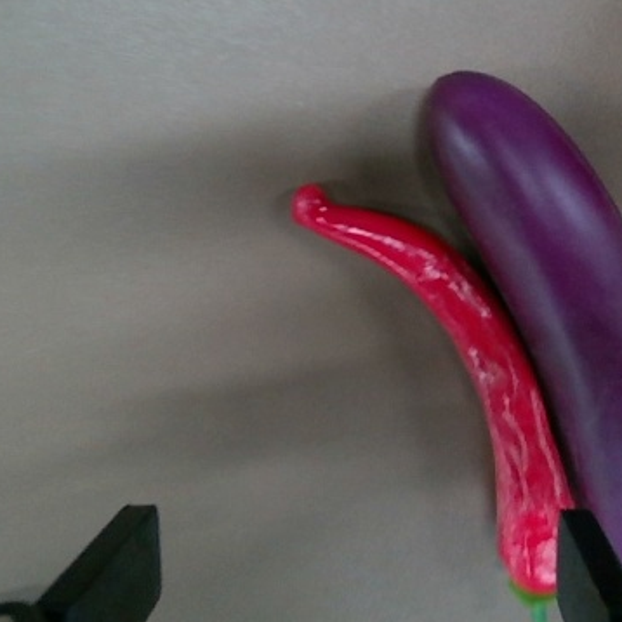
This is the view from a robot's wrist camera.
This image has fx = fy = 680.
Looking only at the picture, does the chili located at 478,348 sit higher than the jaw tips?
Yes
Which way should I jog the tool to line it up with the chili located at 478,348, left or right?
Right
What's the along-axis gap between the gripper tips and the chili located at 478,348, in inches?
1.7 in
